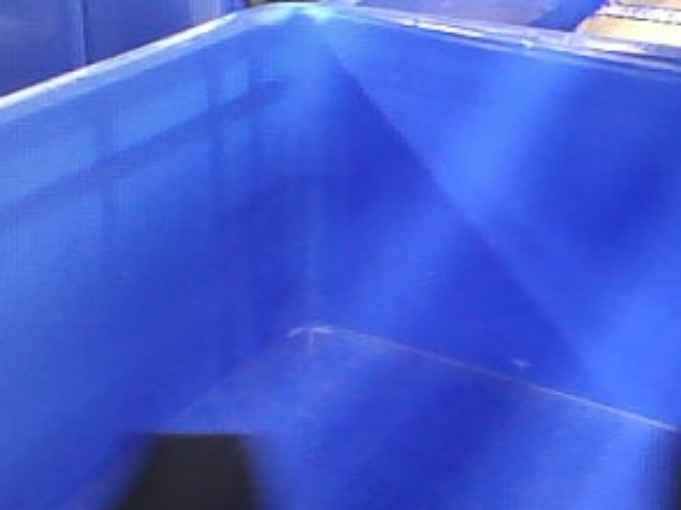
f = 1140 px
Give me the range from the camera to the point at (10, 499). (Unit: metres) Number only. 0.41
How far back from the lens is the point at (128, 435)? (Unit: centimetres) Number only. 46
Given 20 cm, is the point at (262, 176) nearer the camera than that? No
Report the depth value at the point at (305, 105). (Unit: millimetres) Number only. 501
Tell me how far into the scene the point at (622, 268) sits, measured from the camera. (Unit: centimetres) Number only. 47
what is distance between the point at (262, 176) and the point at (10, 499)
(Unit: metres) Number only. 0.16
